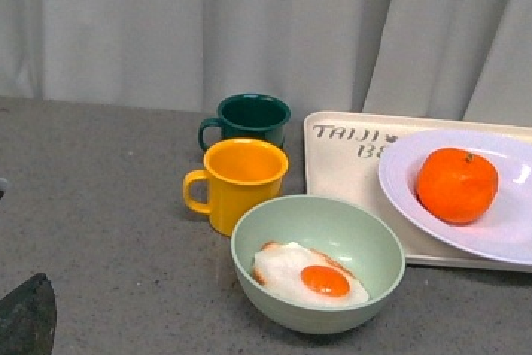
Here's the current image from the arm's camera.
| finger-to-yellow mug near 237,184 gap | 420 millimeters |
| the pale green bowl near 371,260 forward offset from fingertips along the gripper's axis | 317 millimeters |
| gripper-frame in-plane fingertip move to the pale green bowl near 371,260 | right: 96 millimeters / down: 231 millimeters |
